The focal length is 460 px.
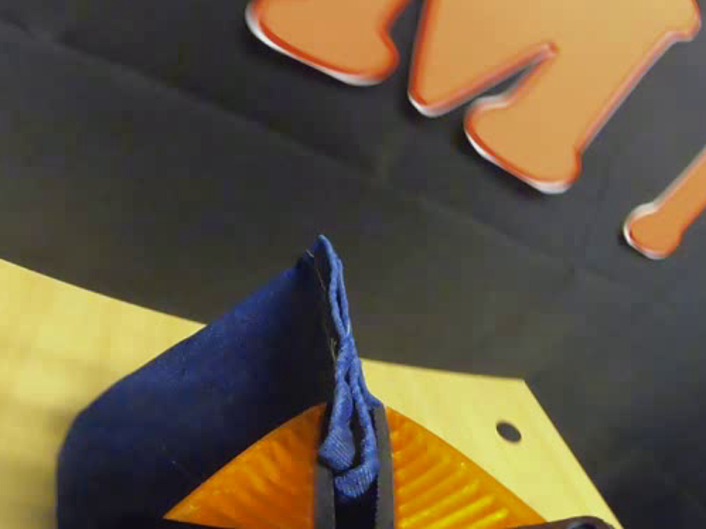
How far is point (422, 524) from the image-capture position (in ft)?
0.257

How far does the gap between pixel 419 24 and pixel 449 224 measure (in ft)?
0.733

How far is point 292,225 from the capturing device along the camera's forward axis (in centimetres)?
42.5

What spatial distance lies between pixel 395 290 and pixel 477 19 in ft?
1.106

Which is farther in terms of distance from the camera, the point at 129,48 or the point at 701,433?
the point at 701,433

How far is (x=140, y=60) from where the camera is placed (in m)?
0.287

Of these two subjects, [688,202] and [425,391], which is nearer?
[688,202]

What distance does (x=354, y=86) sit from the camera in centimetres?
32.0

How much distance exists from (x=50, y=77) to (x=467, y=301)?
1.711 feet

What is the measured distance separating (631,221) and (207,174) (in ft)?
1.504

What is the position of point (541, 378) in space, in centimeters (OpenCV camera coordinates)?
(32.4, 23.2, 72.1)

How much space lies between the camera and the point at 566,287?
20.99 inches

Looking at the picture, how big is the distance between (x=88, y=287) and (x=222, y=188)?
0.816 ft

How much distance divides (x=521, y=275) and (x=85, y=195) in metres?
0.486

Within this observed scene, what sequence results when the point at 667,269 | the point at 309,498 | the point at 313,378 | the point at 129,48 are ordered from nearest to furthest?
the point at 309,498 → the point at 313,378 → the point at 129,48 → the point at 667,269

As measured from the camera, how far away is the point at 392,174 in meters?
0.387

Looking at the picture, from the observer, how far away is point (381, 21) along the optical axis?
0.909 ft

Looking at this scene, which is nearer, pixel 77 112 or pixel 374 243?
pixel 77 112

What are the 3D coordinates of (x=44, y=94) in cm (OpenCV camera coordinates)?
(-26.6, -15.6, 29.4)

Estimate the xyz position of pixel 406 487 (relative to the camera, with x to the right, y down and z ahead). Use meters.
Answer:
(0.012, 0.060, 0.094)

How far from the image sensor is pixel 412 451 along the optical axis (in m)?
0.112

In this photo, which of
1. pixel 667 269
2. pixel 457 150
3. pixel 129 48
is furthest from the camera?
pixel 667 269

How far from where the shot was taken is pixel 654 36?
280 mm
